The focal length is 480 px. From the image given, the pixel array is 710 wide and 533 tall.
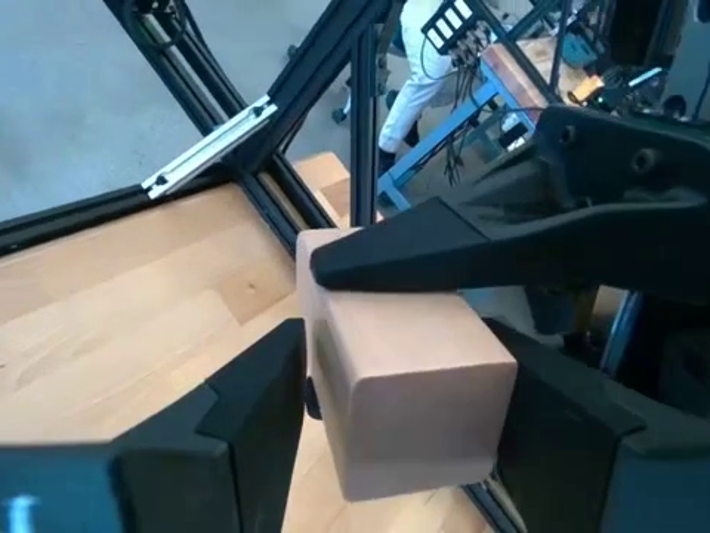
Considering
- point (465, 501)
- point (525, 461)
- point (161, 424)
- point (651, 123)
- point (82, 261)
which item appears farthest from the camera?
point (465, 501)

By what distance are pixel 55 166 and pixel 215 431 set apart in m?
1.549

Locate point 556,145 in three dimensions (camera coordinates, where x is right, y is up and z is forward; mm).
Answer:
(55, 33, 130)

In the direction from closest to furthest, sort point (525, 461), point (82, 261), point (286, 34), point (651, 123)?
point (525, 461), point (651, 123), point (82, 261), point (286, 34)

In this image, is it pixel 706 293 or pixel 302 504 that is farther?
pixel 302 504

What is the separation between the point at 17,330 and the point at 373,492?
0.360 meters

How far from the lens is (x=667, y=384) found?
0.418 ft

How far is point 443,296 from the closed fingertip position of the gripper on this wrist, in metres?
0.017

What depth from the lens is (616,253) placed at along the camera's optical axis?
0.099 meters

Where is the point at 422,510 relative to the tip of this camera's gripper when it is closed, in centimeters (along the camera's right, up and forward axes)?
(6.0, -23.2, 38.1)

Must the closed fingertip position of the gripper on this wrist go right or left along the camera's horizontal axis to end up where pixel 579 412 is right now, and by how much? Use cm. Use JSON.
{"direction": "right", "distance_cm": 2.3}

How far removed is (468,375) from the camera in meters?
0.083

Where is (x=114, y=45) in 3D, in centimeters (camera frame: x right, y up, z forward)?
(-87.6, 80.5, 170.4)

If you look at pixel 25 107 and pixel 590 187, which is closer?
pixel 590 187

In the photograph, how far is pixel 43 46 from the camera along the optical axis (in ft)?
4.953

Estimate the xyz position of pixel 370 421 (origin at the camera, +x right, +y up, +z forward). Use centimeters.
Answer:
(0.3, -2.7, 8.2)

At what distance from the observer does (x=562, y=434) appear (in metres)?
0.073

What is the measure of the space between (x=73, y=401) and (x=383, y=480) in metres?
0.338

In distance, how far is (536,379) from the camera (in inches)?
3.14

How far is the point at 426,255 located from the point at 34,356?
0.356 m

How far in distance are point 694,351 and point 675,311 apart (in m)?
0.011

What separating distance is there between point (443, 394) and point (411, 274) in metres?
0.027

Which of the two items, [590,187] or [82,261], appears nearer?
[590,187]

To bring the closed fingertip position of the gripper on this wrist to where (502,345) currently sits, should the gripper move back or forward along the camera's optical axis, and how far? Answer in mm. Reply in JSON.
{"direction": "back", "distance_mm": 20}

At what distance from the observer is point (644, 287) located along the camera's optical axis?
0.333 ft

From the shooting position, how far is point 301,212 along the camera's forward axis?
1.911ft

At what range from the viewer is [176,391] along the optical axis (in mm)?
396
